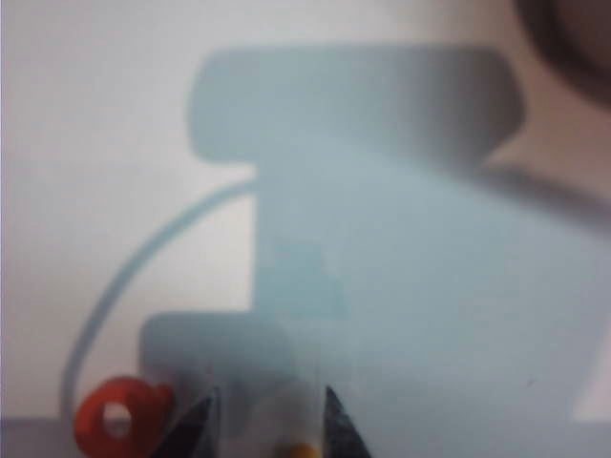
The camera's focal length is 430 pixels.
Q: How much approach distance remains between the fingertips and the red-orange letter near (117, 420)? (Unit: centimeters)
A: 0.8 cm
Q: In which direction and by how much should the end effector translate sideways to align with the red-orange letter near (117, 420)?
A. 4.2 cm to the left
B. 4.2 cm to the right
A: A.
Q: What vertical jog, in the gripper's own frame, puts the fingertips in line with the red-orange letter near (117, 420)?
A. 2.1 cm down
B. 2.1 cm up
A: A.
